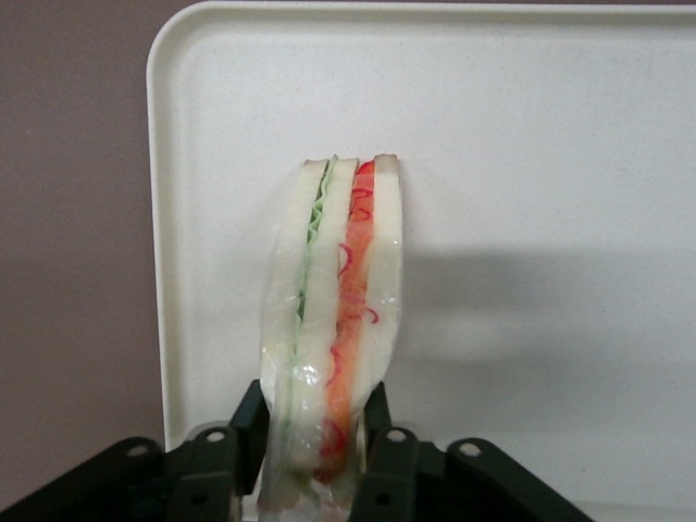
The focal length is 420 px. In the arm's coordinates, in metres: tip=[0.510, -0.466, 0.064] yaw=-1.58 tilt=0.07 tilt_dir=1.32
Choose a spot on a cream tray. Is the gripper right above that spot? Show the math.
Cream tray: at (543, 163)
Going straight down, the gripper lands at: (319, 401)
Error right in the image ~ 0.101 m
Error up in the image ~ 0.094 m
Image right, in the arm's axes = (cos(yaw), sin(yaw)) = (cos(-1.58), sin(-1.58)) = (-0.009, -1.000)
Image up, in the arm's axes = (-sin(yaw), cos(yaw)) = (1.000, -0.009)
Move = error right * image right + error up * image up = 0.101 * (-0.009, -1.000) + 0.094 * (1.000, -0.009) = (0.093, -0.102) m
Target = tip + move = (0.510, -0.466) + (0.093, -0.102) = (0.603, -0.568) m
Distance to move = sqrt(0.093**2 + (-0.102)**2) = 0.138 m
Lined up (within 0.02 m)? 0.138 >= 0.02, so no
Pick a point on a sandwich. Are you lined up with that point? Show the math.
Sandwich: at (332, 315)
Going straight down, the gripper lands at: (319, 401)
Error right in the image ~ 0.007 m
Error up in the image ~ 0.038 m
Image right, in the arm's axes = (cos(yaw), sin(yaw)) = (cos(-1.58), sin(-1.58)) = (-0.009, -1.000)
Image up, in the arm's axes = (-sin(yaw), cos(yaw)) = (1.000, -0.009)
Move = error right * image right + error up * image up = 0.007 * (-0.009, -1.000) + 0.038 * (1.000, -0.009) = (0.038, -0.007) m
Target = tip + move = (0.510, -0.466) + (0.038, -0.007) = (0.548, -0.473) m
Distance to move = sqrt(0.038**2 + (-0.007)**2) = 0.039 m
Lined up (within 0.02 m)? 0.039 >= 0.02, so no
